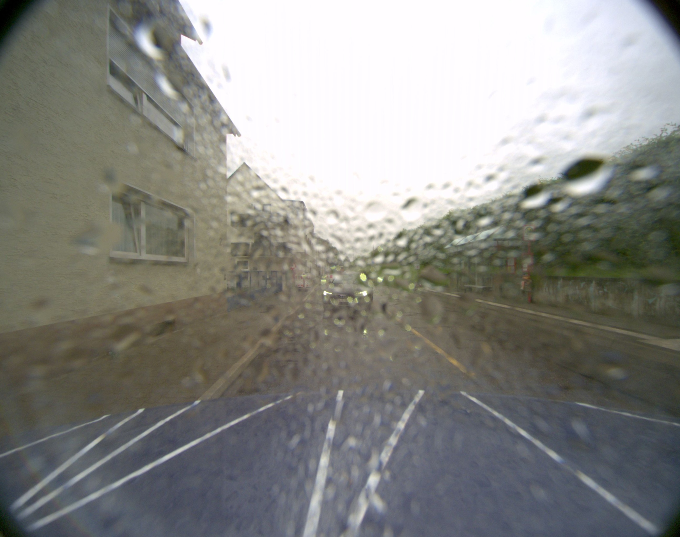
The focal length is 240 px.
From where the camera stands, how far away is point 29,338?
2.95 m

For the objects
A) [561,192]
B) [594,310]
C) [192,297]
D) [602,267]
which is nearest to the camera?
[192,297]

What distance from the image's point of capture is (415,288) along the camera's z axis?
1822 cm

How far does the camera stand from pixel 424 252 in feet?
82.7

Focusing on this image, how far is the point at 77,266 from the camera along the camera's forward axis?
351 centimetres

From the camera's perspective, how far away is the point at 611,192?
8207 mm

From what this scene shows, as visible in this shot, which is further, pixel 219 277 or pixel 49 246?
pixel 219 277

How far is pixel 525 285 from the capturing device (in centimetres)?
911

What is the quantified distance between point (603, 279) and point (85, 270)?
12441 mm

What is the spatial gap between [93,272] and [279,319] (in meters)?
4.68

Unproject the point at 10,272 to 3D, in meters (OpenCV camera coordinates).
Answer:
(-3.85, 0.02, 2.78)

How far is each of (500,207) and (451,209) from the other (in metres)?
5.98

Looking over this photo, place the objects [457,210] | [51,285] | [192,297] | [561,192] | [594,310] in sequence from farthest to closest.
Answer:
[457,210]
[561,192]
[594,310]
[192,297]
[51,285]

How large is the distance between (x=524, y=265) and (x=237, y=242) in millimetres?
23593

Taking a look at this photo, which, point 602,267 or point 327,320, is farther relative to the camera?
point 602,267

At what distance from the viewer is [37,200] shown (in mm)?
3051

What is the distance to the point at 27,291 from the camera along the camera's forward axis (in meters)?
2.93

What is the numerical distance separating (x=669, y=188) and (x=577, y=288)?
139 inches

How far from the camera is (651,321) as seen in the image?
18.7 ft

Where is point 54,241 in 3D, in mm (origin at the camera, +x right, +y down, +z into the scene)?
(-3886, -395, 3234)

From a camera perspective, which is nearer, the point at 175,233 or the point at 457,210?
the point at 175,233

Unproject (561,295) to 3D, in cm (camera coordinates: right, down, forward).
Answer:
(734, 80, 798)

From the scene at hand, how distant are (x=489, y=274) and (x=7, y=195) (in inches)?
641
